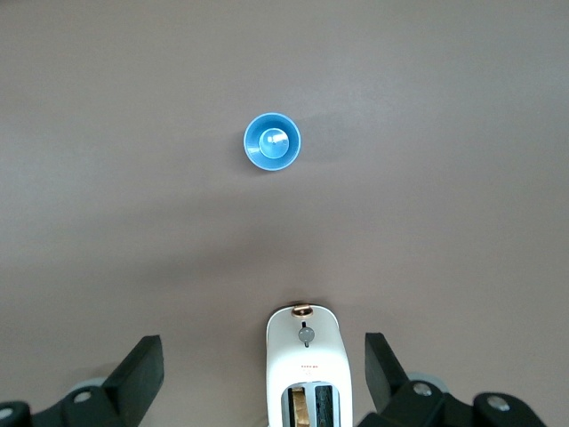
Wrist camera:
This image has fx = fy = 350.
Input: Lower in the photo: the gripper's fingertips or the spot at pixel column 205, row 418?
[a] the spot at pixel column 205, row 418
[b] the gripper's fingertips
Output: a
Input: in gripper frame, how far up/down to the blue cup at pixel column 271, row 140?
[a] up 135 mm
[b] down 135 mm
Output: a
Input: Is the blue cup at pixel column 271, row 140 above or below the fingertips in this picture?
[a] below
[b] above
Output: b
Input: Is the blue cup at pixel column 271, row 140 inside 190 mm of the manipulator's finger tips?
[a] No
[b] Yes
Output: a
